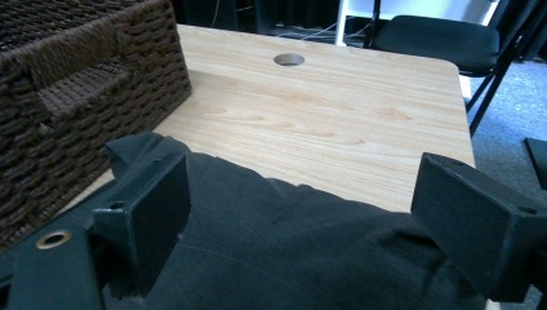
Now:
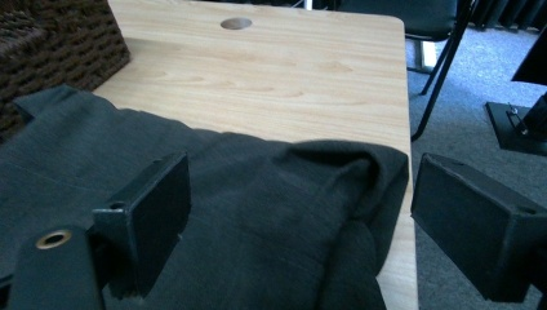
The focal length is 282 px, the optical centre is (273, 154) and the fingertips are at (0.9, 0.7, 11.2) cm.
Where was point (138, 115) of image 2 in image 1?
[216, 163]
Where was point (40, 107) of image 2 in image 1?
[132, 154]
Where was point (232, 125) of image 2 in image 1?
[298, 173]
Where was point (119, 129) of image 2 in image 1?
[203, 180]
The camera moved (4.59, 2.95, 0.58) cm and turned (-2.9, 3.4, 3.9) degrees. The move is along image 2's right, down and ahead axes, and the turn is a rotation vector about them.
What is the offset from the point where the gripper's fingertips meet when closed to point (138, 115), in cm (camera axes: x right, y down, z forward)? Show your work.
Match in image 1: (216, 163)
Lens distortion: small
Corrected for the turn = (216, 163) rotated by (2.9, -3.4, -3.9) degrees = (199, 153)
Parallax in x = 199 - 138 = 61 px
Pixels from centre = 199 - 273 = -74 px
Depth = (focal length * move right - pixels from centre * move ahead) / parallax = (282 * 4.59 - (-74) * 0.58) / 61 = (1294.38 - (-42.92)) / 61 = 1337.3 / 61 = 21.9 cm
Right of the camera = (x - centre x) * depth / focal length = (138 - 273) * 21.9 / 282 = -10.5 cm
Down from the camera = (y - centre y) * depth / focal length = (115 - 154) * 21.9 / 282 = -3.0 cm
Offset = (right, down, depth) - fingertips = (-10.5, -3.0, 21.9) - (0.9, 0.7, 11.2) = (-11.4, -3.7, 10.7) cm
Would closing now pinch that exact spot? no
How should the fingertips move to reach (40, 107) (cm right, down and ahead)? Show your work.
Match in image 1: (132, 154)
Lens distortion: small
Corrected for the turn = (132, 154) rotated by (2.9, -3.4, -3.9) degrees = (110, 150)
Parallax in x = 110 - 40 = 70 px
Pixels from centre = 110 - 273 = -163 px
Depth = (focal length * move right - pixels from centre * move ahead) / parallax = (282 * 4.59 - (-163) * 0.58) / 70 = (1294.38 - (-94.54)) / 70 = 1388.92 / 70 = 19.8 cm
Right of the camera ~ -16.6 cm
Down from the camera ~ -3.3 cm
Offset = (right, down, depth) - fingertips = (-16.6, -3.3, 19.8) - (0.9, 0.7, 11.2) = (-17.5, -4.0, 8.6) cm
Would closing now pinch that exact spot? no
